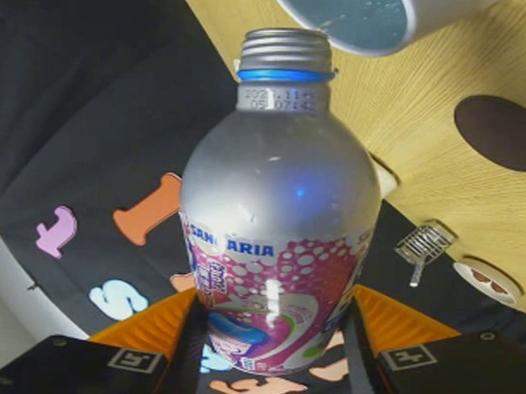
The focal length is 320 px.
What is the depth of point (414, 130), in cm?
30.7
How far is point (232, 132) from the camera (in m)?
0.088
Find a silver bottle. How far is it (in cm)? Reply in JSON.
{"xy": [278, 177], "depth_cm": 7.9}
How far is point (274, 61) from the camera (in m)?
0.083
